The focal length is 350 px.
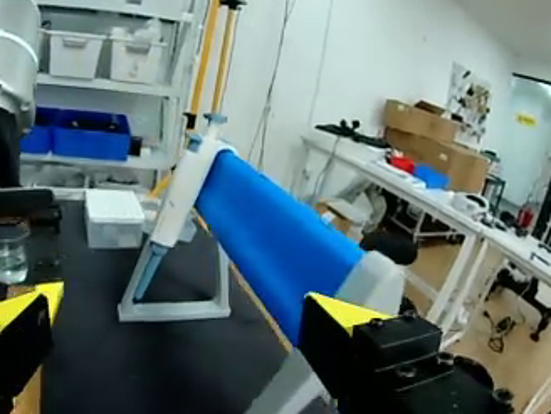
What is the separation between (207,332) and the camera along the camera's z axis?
0.473m

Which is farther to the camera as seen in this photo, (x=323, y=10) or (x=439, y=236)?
(x=439, y=236)

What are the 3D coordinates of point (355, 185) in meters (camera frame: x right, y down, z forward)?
(0.782, -0.189, 3.385)

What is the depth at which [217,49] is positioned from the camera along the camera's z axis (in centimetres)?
229.2

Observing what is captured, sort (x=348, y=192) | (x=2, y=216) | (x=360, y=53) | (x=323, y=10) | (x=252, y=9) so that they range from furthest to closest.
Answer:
(x=348, y=192) > (x=360, y=53) > (x=323, y=10) > (x=252, y=9) > (x=2, y=216)

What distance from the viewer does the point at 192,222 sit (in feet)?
2.352

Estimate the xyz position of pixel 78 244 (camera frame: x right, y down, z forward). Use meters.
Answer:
(-0.350, 0.075, 0.565)

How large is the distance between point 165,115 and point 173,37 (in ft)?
1.722

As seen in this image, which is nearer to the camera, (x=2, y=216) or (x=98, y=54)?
(x=2, y=216)

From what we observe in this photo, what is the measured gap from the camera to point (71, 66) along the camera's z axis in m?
1.412

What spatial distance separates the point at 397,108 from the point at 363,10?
91.9 cm

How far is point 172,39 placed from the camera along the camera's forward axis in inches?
80.46

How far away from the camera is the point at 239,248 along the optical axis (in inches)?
10.67

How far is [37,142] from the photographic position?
147.2cm

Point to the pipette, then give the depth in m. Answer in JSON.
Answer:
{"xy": [168, 202], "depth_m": 0.338}

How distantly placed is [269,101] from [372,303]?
8.623ft

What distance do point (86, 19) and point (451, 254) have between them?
3.642m

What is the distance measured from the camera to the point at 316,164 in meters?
3.089
